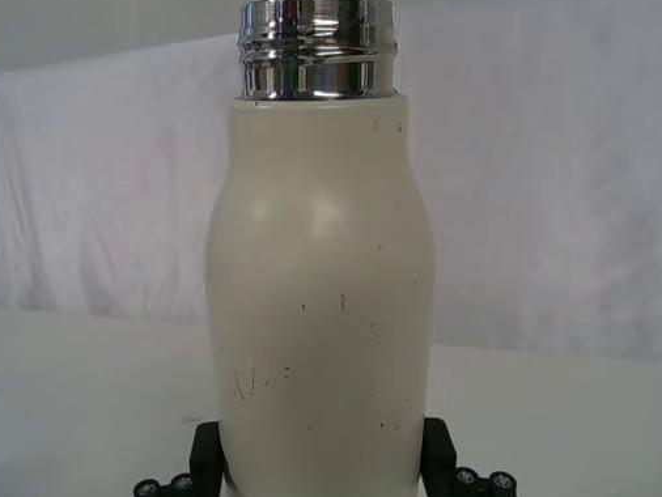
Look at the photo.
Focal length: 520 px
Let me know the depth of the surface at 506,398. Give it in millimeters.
412

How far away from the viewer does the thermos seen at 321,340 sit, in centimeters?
12.7

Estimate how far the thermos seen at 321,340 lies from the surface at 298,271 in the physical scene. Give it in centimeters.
1.9

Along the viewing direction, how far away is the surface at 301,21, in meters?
0.115

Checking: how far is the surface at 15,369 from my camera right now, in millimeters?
516

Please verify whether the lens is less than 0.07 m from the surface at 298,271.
Nope

